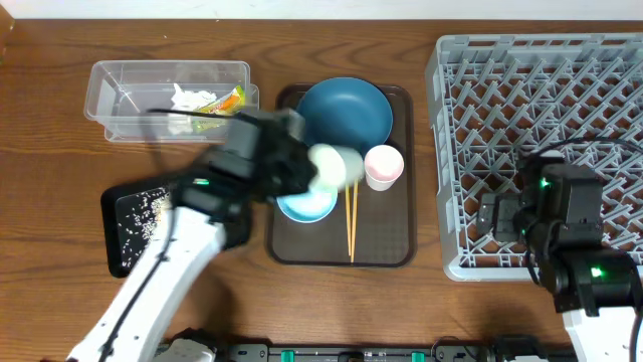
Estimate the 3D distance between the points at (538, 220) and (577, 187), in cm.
9.9
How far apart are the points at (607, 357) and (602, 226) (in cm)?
14.1
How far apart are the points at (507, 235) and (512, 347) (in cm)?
17.8
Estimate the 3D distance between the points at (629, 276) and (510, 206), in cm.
18.8
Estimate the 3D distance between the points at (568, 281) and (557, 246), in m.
0.051
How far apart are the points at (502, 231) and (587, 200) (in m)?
0.159
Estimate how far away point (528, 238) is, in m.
0.580
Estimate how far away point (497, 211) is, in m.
0.636
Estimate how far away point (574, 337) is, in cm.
47.7
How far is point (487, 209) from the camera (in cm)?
65.7
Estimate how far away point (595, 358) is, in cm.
44.7
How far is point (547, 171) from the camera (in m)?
0.528
